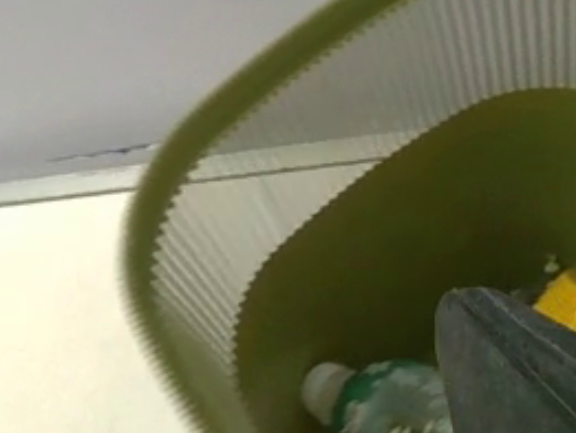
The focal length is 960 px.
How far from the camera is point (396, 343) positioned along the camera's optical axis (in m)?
0.57

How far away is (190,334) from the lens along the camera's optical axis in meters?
0.38

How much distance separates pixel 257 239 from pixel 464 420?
289 mm

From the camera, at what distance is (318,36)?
1.274 ft

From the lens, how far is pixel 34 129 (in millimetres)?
730

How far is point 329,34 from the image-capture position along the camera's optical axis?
39.1cm

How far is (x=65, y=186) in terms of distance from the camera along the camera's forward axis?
2.487ft

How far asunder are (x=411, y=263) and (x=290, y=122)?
0.16 meters

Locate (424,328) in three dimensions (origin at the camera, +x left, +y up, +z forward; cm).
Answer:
(-7.9, -6.6, 58.4)

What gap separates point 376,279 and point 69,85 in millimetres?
294

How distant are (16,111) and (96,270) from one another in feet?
0.45

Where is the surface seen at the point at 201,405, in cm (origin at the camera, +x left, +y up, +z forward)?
(3.0, -6.4, 32.8)

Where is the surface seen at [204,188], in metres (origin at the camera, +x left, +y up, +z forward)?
(0.035, 0.011, 0.386)

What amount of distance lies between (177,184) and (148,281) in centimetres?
4.6

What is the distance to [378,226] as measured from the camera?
49.1cm

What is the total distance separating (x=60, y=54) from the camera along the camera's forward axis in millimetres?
654

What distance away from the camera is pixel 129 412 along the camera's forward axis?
0.64 m
